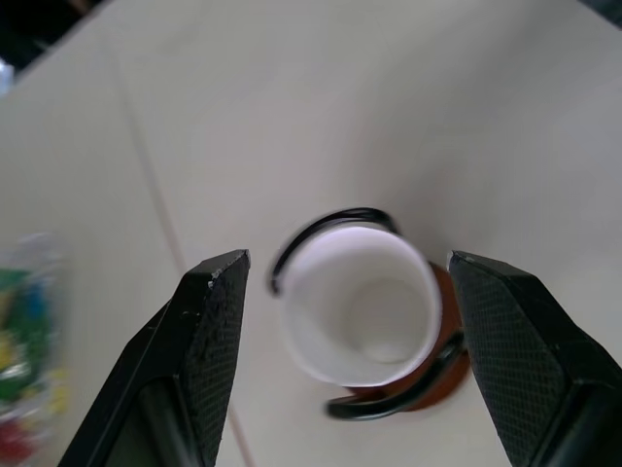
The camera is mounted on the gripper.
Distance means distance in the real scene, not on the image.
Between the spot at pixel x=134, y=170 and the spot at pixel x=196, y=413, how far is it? ~36.4 centimetres
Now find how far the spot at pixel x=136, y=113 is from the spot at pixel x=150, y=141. ~4.8 centimetres
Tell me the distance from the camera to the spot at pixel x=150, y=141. ~38.6 centimetres
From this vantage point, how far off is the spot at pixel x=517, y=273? ~7.8 centimetres
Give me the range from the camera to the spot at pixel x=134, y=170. ~37.9 centimetres
